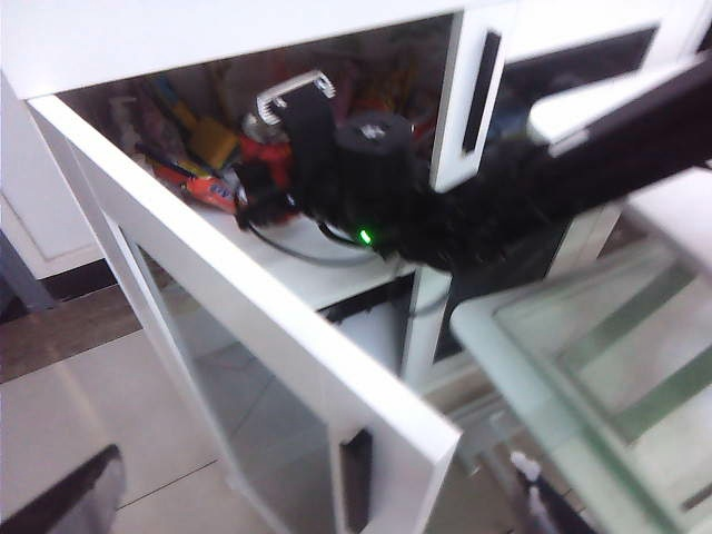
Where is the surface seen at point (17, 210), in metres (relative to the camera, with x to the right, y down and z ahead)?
(-0.774, -0.128, 1.127)

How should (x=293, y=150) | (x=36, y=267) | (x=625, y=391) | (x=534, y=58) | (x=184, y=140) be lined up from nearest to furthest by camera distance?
(x=293, y=150) < (x=534, y=58) < (x=625, y=391) < (x=184, y=140) < (x=36, y=267)

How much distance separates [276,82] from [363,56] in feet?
0.59

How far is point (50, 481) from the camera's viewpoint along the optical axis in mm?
1057

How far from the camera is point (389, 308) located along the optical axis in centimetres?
124.9

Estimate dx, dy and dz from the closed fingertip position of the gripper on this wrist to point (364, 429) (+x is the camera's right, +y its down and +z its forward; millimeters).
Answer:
(9, 37, 138)

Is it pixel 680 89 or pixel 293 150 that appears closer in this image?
pixel 680 89

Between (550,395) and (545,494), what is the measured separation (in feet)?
2.44

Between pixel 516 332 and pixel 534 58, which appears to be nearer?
pixel 534 58

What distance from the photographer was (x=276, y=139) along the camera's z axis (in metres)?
0.47

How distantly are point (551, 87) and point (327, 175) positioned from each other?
35.7 centimetres

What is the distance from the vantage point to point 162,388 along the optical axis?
3.955 ft

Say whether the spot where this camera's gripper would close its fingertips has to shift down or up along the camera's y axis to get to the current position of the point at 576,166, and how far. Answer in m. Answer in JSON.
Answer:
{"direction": "up", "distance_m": 0.102}

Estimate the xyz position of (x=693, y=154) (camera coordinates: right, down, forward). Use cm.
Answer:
(18.1, -6.3, 28.0)

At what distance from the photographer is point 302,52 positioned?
3.288ft

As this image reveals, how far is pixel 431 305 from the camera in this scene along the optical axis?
2.937 ft

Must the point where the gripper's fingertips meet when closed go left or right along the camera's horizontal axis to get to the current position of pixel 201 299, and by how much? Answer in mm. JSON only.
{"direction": "left", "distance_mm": 94}

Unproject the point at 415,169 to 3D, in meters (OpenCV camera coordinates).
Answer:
(0.039, -0.078, 0.396)

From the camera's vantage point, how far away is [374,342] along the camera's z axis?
3.895ft

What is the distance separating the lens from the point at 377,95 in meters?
0.90

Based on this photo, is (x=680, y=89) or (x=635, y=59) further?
(x=635, y=59)

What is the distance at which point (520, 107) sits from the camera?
63.9 cm

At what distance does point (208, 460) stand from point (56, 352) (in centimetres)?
51.3

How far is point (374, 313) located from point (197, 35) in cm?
90.7

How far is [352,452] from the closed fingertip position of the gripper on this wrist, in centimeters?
14.2

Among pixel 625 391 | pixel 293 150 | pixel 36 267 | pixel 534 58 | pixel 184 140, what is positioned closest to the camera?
pixel 293 150

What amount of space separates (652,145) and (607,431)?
1.826 feet
